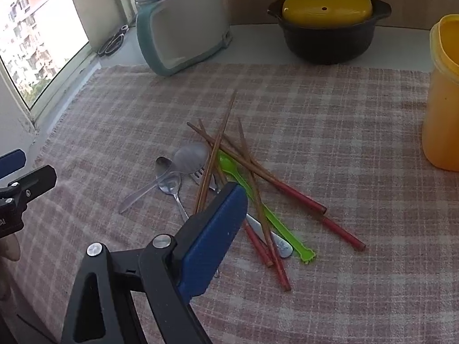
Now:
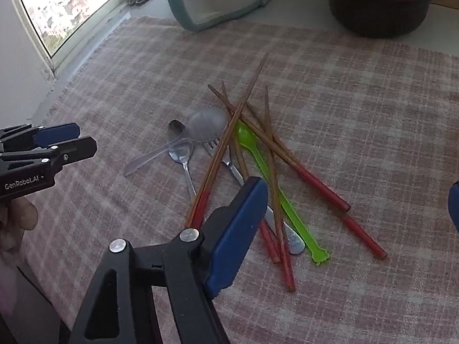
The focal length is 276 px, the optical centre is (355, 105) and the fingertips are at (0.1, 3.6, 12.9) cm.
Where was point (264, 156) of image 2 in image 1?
[246, 178]
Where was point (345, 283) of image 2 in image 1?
[333, 276]
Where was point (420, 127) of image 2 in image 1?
[378, 136]
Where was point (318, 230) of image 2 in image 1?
[302, 233]
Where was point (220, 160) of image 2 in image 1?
[207, 187]
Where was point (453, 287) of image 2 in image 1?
[431, 266]
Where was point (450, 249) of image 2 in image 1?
[422, 233]
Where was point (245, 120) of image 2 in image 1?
[224, 149]
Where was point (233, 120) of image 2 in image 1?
[214, 151]
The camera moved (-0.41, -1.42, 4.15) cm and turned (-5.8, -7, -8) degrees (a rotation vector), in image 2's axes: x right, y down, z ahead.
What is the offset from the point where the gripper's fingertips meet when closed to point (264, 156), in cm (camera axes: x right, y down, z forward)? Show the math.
Match in image 1: (246, 178)
Lens distortion: too large to triangulate
Depth by eye ≈ 26.2 cm
Right of the camera ≈ -9.2 cm
Down from the camera ≈ 5.1 cm
Offset = (right, down, depth) − fingertips = (-9.2, 5.1, 26.2) − (0.1, 3.6, 12.9) = (-9.3, 1.5, 13.3) cm
Would the fingertips close on that exact spot? no
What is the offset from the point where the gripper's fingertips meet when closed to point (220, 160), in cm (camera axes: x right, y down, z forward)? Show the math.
Match in image 1: (207, 187)
Lens distortion: too large to triangulate
Depth by eye ≈ 24.9 cm
Right of the camera ≈ -13.6 cm
Down from the camera ≈ 5.5 cm
Offset = (right, down, depth) − fingertips = (-13.6, 5.5, 24.9) − (0.1, 3.6, 12.9) = (-13.7, 1.9, 12.0) cm
Would the fingertips close on that exact spot? no
